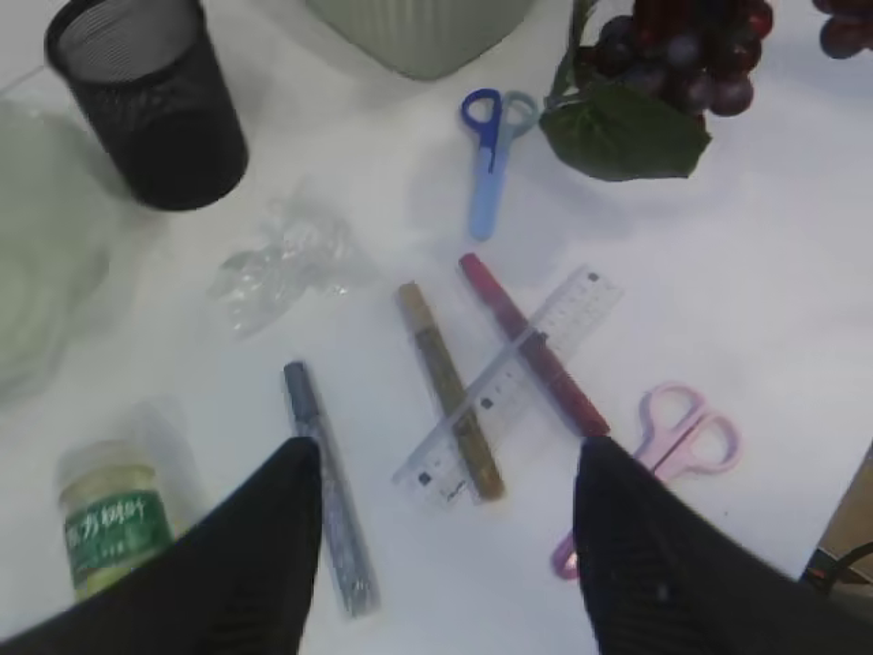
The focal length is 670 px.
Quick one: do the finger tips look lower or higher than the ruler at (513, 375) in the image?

In the image, the finger tips appear lower than the ruler at (513, 375).

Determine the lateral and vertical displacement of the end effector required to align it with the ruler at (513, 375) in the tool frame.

Shift 3.8 cm right and 9.4 cm down.

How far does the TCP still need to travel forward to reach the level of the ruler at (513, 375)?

About 22.7 cm along the axis.

